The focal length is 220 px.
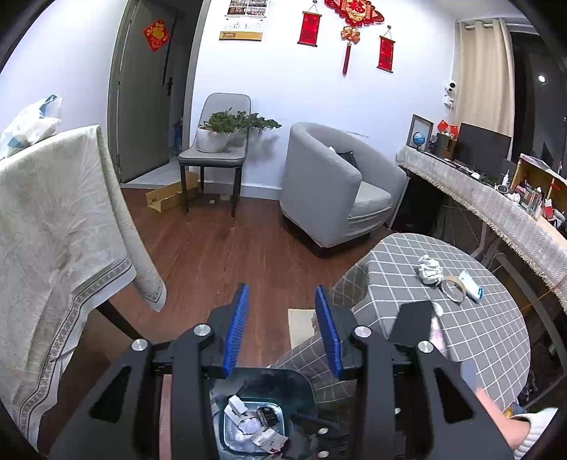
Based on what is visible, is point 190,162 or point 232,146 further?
point 232,146

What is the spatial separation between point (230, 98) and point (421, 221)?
185.6 centimetres

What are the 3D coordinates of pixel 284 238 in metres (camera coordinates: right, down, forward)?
(0.014, 0.027, 1.339)

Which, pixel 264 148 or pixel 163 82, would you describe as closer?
pixel 264 148

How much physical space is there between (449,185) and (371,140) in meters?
0.740

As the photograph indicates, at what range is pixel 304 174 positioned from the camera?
1128mm

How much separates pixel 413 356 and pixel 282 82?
1681 mm

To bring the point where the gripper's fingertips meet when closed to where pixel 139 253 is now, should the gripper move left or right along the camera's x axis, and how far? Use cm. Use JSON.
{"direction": "left", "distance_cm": 29.0}

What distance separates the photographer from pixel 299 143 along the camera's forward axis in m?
1.097

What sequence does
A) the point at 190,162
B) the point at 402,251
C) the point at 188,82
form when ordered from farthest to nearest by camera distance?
the point at 188,82
the point at 190,162
the point at 402,251

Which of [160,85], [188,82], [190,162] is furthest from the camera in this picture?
[160,85]

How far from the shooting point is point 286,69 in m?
1.240

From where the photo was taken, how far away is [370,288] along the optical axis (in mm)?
314

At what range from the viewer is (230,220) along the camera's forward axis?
1428 mm

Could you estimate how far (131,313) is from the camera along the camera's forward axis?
0.702 metres

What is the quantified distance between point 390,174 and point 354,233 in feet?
1.709

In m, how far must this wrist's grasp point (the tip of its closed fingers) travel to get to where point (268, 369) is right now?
0.369

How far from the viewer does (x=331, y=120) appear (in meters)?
1.457

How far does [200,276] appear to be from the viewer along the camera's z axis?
0.965 meters

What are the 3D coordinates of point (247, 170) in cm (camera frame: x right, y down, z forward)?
(-27.1, -50.5, 166.5)

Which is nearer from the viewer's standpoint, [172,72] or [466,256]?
[466,256]

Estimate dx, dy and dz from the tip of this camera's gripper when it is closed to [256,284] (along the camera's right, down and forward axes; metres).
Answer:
(-0.117, 0.197, 0.855)

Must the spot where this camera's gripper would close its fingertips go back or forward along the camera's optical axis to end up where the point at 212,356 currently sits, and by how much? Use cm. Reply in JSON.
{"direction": "back", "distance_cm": 6.6}

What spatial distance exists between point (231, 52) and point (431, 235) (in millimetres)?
2277

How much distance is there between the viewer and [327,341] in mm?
88

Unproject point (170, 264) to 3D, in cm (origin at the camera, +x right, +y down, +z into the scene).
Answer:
(-55.9, 15.4, 98.9)

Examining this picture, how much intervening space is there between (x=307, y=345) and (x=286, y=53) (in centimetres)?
170.9
